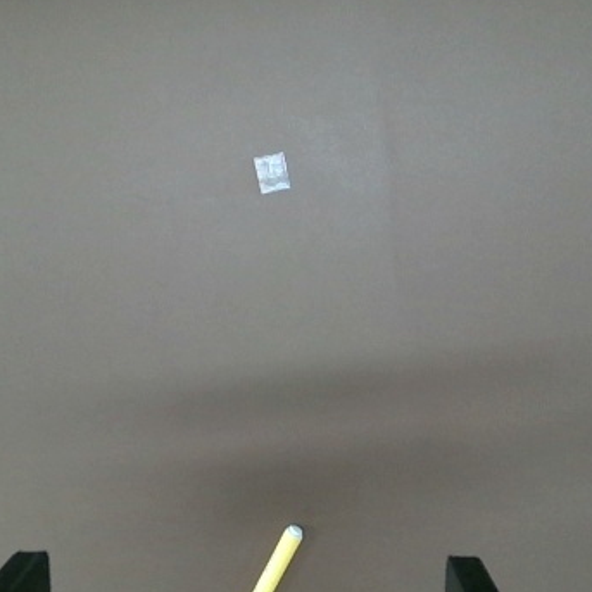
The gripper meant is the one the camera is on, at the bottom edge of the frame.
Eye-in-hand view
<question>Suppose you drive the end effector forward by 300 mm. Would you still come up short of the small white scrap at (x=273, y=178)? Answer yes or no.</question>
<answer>Yes.</answer>
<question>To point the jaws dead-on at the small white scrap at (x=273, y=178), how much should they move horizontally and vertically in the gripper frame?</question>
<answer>Left by 5 mm, then up by 140 mm.</answer>
